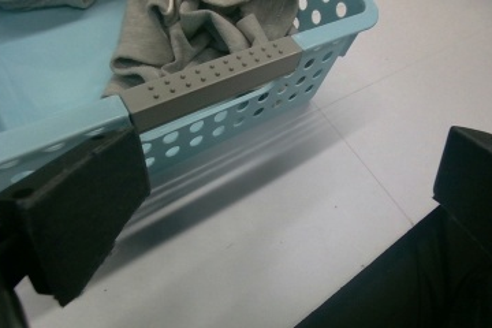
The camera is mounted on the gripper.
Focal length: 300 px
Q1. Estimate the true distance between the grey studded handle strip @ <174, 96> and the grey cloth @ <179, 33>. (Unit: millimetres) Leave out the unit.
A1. 104

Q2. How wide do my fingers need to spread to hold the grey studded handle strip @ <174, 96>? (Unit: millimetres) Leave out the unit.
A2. 16

